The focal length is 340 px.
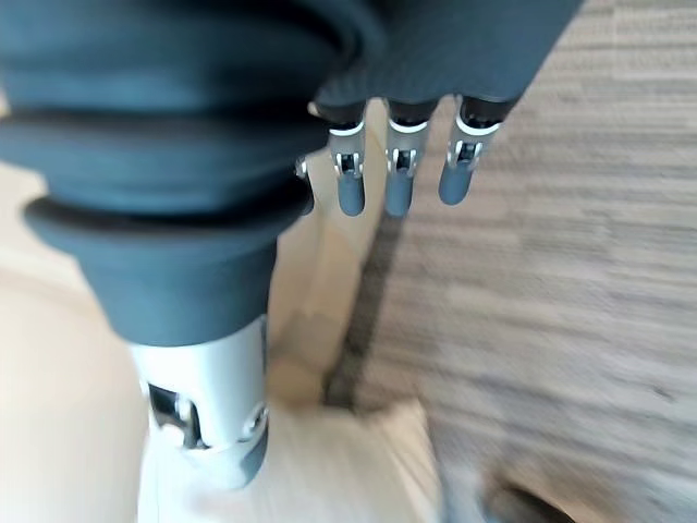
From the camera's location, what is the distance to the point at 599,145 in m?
0.633

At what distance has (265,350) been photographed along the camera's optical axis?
0.252ft

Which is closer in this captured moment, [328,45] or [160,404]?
[328,45]

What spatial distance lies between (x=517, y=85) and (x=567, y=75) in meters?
0.878

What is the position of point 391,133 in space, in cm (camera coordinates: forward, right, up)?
(12.9, 2.2, 5.5)

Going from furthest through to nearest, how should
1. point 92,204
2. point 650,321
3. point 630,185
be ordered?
point 630,185
point 650,321
point 92,204

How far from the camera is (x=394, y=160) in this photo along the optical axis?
0.149 meters

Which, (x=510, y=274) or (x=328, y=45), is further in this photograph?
(x=510, y=274)

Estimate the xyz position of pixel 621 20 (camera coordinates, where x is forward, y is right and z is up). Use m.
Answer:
(0.720, 0.622, 0.557)

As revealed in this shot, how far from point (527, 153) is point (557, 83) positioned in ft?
0.612

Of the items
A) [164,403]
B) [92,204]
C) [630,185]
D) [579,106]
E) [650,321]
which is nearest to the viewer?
[92,204]

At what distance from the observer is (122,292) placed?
0.053 m

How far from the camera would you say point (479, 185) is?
0.692 meters

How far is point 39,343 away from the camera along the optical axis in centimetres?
33.2

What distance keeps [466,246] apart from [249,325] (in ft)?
2.121

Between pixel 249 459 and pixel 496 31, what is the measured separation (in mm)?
105

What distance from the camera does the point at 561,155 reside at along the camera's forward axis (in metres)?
0.654

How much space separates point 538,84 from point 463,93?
87.3 cm

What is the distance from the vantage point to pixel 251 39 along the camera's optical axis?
0.127 feet

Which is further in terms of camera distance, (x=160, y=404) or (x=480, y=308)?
(x=480, y=308)

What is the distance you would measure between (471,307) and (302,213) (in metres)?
0.593

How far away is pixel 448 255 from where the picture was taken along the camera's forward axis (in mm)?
655

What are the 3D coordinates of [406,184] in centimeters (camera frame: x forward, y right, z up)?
(17.1, 3.7, 4.7)
